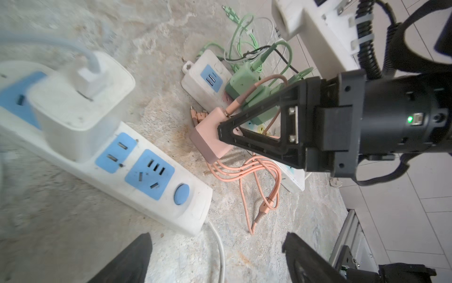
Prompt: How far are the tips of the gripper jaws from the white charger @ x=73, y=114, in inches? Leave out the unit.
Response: 4

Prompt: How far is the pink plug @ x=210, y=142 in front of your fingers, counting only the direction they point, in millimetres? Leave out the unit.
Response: 91

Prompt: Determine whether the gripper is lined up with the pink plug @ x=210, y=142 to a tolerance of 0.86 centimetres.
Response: no

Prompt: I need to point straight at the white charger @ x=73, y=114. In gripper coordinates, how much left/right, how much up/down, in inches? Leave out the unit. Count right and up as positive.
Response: -3, 3

